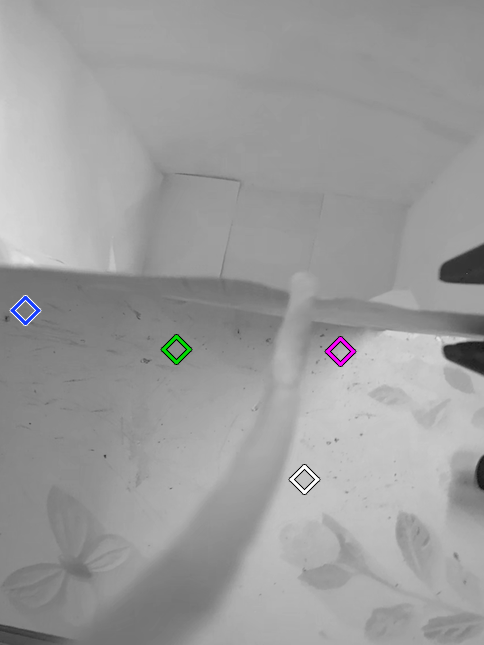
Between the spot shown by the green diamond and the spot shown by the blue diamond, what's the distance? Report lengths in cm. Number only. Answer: 14.4
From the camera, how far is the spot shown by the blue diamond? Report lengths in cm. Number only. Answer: 36.7
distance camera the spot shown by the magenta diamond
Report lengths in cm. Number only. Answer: 33.6
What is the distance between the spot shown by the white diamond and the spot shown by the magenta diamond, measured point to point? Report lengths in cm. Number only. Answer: 11.2
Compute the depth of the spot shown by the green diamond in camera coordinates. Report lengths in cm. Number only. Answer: 35.1
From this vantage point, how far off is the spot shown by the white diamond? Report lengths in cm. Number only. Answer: 33.4
